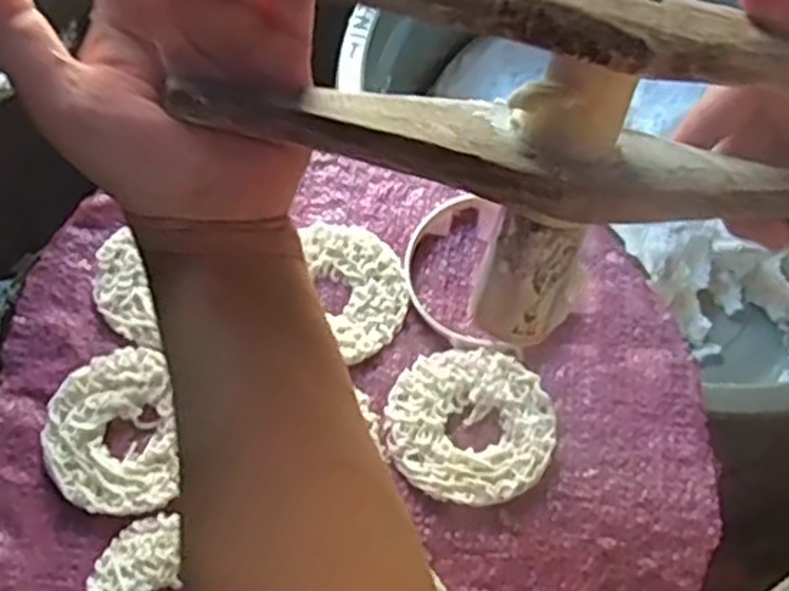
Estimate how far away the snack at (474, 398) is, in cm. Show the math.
Edges: (383, 427), (556, 427)
Real size ≈ 8.4 cm
Size in the image = 556 − 383 = 173 px
Focal length ≈ 830 px
Depth = focal length × real size ÷ size in the image = 830 × 8.4 ÷ 173 = 40.3 cm
